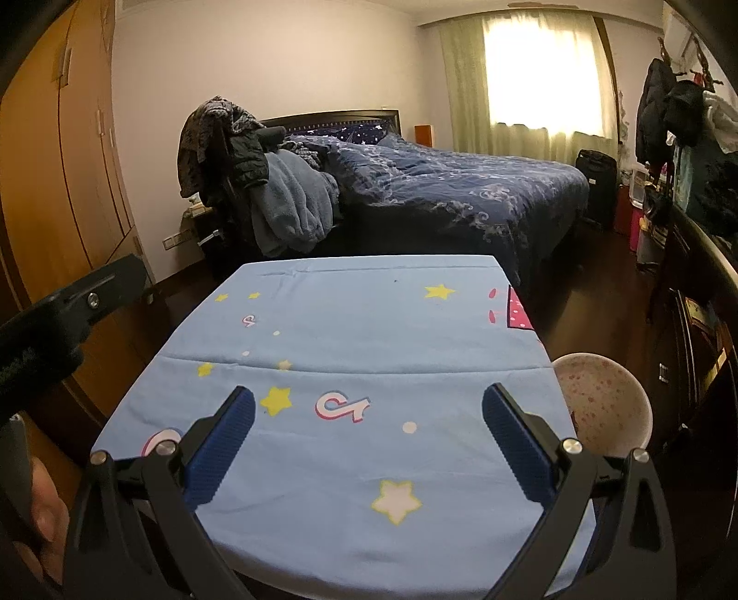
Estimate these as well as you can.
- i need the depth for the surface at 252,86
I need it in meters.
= 1.69
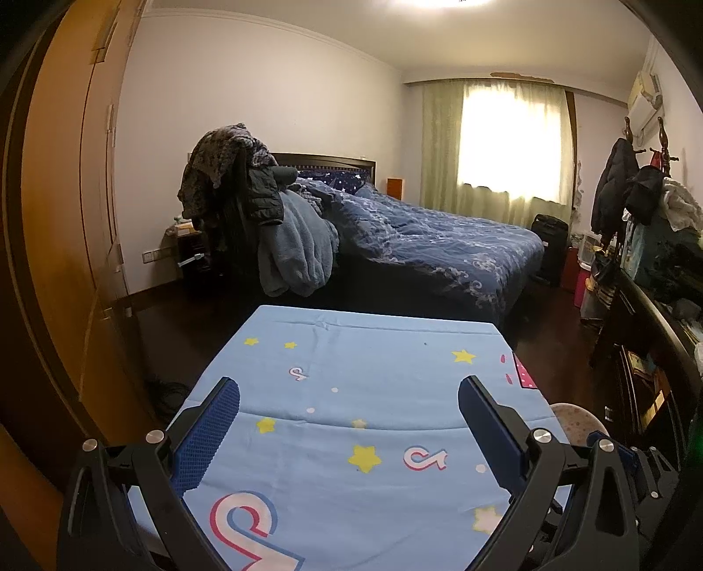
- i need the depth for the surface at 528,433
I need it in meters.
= 0.07
